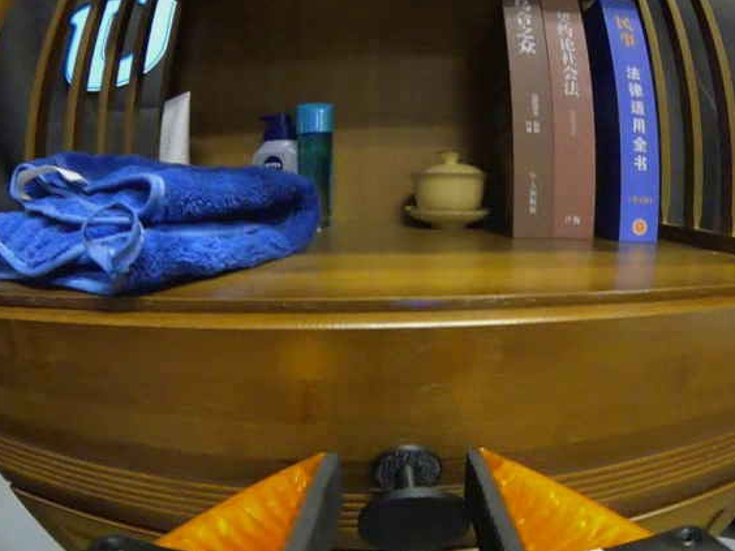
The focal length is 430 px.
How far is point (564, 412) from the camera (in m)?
0.159
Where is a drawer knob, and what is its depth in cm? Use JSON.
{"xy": [409, 509], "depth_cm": 12.2}
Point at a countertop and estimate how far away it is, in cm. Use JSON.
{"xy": [469, 275], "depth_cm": 20.0}
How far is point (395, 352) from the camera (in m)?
0.150
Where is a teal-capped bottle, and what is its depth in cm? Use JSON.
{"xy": [314, 158], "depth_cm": 39.9}
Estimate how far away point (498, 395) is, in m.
0.155
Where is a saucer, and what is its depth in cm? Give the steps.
Position in the image: (447, 219)
Edges: (409, 216), (479, 218)
Span in the image = sqrt((479 - 409)^2 + (218 - 216)^2) = 70 px
Physical span: about 6.9 cm
Distance = focal length * physical span / span in the image = 430 * 6.9 / 70 = 42.4 cm
